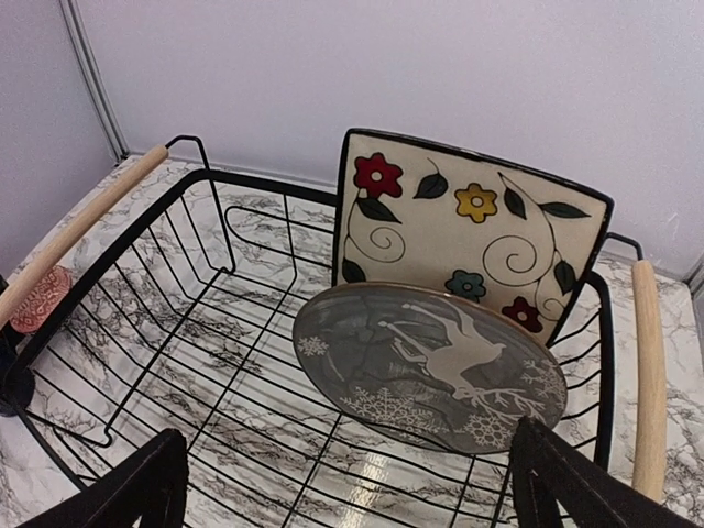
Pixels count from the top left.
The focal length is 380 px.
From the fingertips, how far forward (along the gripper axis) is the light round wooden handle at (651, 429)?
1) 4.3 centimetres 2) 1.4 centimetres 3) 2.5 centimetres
3
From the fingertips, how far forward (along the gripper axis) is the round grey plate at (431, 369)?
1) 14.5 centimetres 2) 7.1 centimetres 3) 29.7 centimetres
1
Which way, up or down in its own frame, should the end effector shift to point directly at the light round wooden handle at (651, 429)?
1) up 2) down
2
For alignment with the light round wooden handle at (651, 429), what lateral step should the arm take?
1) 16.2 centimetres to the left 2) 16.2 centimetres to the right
2
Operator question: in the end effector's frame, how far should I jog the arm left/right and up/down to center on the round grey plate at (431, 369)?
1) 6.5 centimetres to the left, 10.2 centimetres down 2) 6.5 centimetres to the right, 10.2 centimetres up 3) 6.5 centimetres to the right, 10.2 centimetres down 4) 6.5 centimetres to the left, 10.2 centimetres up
3
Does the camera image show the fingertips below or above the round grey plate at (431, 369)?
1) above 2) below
2
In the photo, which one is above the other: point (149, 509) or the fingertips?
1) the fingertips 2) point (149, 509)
1
